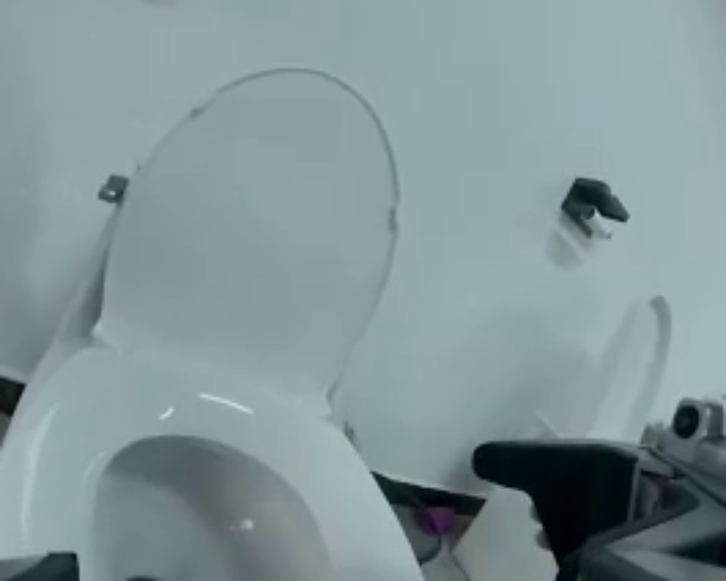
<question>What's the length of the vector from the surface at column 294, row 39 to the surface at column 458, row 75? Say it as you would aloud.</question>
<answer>thirty-six centimetres</answer>
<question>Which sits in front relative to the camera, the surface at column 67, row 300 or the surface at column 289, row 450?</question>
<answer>the surface at column 289, row 450</answer>
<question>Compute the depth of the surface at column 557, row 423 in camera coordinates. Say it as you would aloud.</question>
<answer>ninety-nine centimetres</answer>
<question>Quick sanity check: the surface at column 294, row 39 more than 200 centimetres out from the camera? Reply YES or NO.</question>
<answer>NO</answer>
